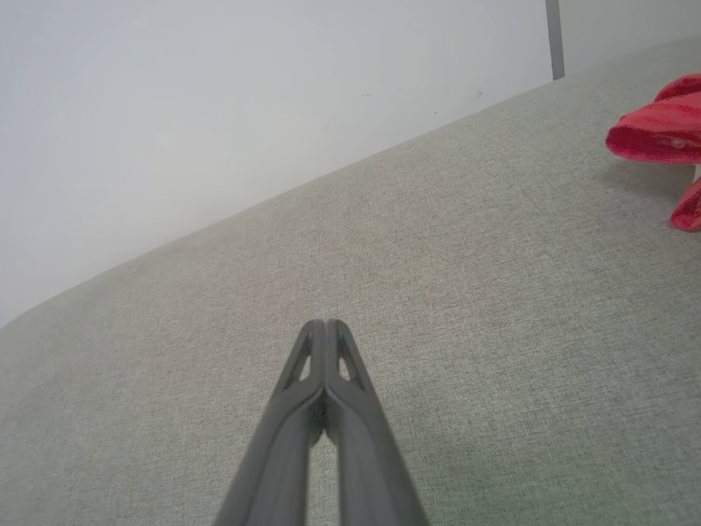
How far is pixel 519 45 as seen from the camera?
0.530 m

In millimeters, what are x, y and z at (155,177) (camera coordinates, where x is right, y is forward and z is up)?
(-321, 607, 142)

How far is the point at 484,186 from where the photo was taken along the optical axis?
0.288 metres

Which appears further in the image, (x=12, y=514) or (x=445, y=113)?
(x=445, y=113)

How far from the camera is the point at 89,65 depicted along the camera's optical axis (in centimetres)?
49.7

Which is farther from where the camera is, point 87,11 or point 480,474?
point 87,11

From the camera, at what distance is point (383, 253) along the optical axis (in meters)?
0.274

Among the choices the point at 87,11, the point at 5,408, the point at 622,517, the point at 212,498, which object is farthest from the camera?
the point at 87,11

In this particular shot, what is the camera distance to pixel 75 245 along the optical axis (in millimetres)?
662

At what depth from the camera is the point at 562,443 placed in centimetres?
15.6

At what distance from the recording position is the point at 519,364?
18.4 centimetres

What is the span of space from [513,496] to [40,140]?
0.733 meters

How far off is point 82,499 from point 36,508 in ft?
0.153

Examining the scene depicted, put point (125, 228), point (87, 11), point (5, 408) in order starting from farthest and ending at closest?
point (125, 228) → point (87, 11) → point (5, 408)

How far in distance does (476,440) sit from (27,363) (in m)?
0.473

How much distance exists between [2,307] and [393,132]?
2.598 feet

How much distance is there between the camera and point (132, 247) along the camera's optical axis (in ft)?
2.203

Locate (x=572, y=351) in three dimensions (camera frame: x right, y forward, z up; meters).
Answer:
(0.100, 0.179, -0.040)

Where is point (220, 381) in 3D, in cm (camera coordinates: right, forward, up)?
(-8.6, 24.7, -7.9)

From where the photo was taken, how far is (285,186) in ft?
2.100

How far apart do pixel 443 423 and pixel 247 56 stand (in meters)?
0.532

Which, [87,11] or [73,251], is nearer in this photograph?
[87,11]

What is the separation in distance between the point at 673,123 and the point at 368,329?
17.7cm
